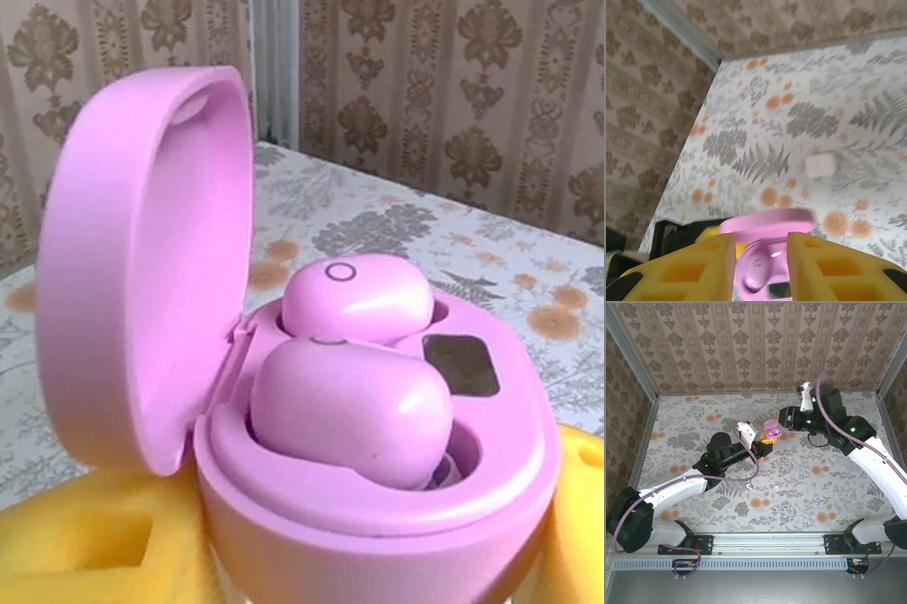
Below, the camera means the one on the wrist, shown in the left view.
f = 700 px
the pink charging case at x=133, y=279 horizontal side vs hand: left
